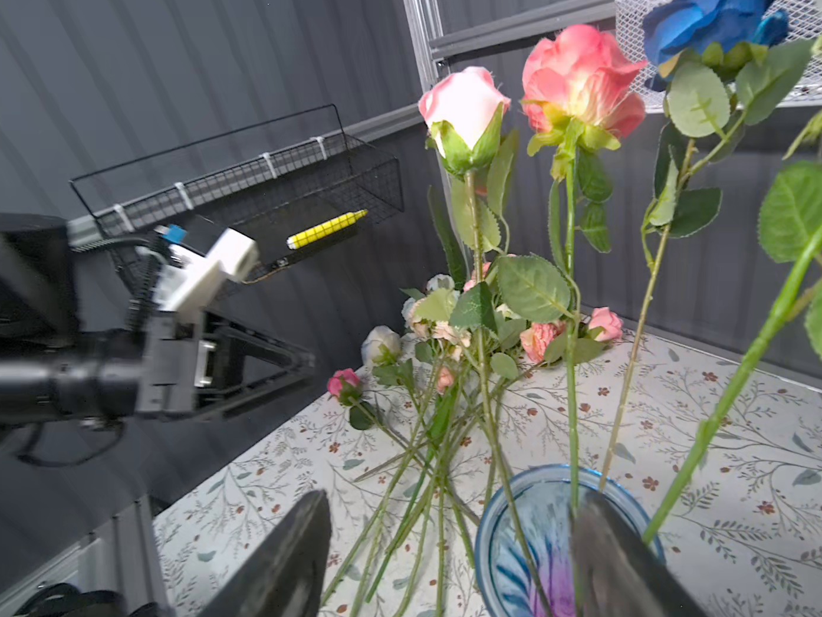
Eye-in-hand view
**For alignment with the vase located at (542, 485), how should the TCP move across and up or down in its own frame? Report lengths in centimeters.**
Aligning the claw with the vase located at (542, 485) in the tool frame takes 6.0 centimeters to the right and 13.5 centimeters down.

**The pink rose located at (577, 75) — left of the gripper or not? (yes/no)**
No

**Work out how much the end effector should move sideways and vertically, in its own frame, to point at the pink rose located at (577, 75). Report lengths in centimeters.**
You'd move 7.7 centimeters to the right and 8.6 centimeters up.

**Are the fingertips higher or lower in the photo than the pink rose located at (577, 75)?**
In the photo, the fingertips appear lower than the pink rose located at (577, 75).

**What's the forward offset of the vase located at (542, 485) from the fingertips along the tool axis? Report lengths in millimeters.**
Approximately 112 millimeters.

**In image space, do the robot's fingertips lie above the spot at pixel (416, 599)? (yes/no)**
Yes.

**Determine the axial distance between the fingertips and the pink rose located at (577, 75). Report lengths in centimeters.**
20.1 centimeters more.

